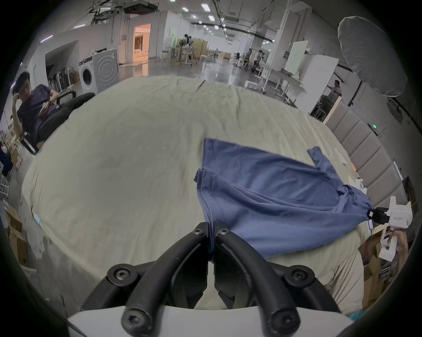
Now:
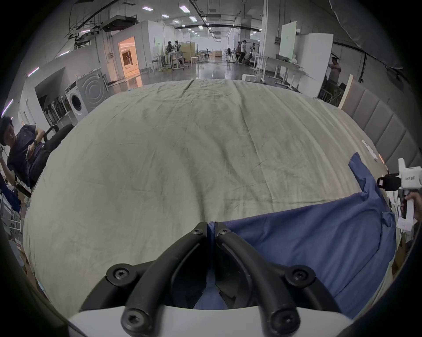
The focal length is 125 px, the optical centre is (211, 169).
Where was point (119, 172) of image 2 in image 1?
[159, 126]
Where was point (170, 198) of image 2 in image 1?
[194, 140]
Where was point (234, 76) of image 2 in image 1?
[237, 81]
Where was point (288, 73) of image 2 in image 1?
[288, 87]
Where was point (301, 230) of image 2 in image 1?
[261, 164]
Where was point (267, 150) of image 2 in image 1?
[248, 131]
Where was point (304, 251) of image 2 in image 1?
[264, 175]
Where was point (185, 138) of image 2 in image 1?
[202, 117]
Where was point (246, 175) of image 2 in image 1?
[234, 138]
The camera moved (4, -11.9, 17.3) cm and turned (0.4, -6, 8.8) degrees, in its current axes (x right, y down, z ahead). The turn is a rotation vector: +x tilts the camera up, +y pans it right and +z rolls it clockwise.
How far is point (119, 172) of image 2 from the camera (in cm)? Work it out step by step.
In image 1: (159, 126)
Lens distortion: too large to triangulate
Depth ≈ 20.8 cm
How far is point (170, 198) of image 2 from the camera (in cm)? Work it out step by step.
In image 1: (194, 140)
Lens distortion: small
Without the rotation = (194, 140) rotated by (-0.4, 6, -8.8) degrees = (203, 143)
Disparity in y = 143 − 198 = -55 px
Pixels from centre = 143 − 169 = -26 px
Depth = (focal length × move down − pixels from centre × move ahead) / disparity = (125 × (-11.9) − (-26) × 17.3) / (-55) = (-1487.5 − (-449.8)) / (-55) = -1037.7 / (-55) = 18.9 cm
